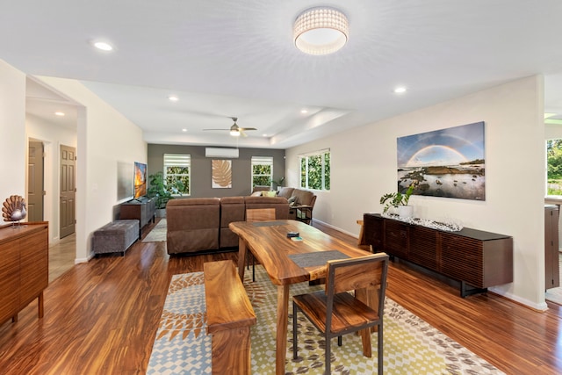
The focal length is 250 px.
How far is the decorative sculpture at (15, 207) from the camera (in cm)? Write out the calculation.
Edge pixels: (14, 194), (14, 223)
Actual span ≈ 23.6 cm
Apparent span = 223 − 194 = 29 px
Depth = focal length × actual span / apparent span = 250 × 23.6 / 29 = 203.4 cm
